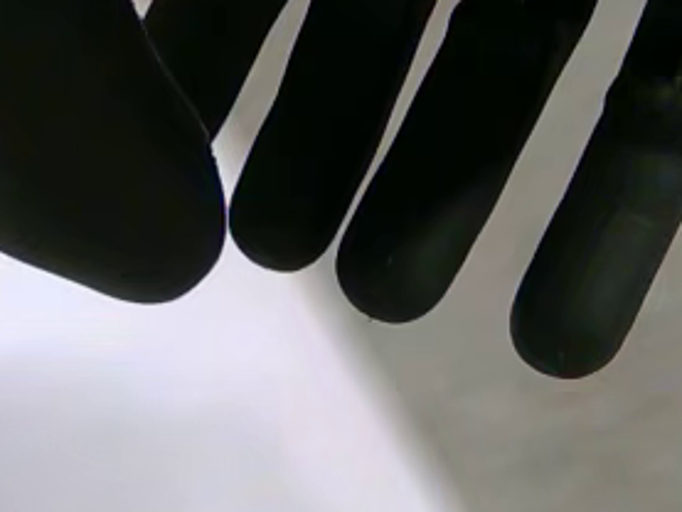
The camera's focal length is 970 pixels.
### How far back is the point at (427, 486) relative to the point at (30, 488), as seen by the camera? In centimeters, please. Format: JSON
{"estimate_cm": 32.2}

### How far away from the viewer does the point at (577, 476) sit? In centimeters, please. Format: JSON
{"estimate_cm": 69.3}

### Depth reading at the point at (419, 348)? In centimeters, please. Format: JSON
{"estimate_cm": 71.9}

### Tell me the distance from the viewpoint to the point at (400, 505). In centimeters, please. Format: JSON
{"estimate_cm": 64.1}

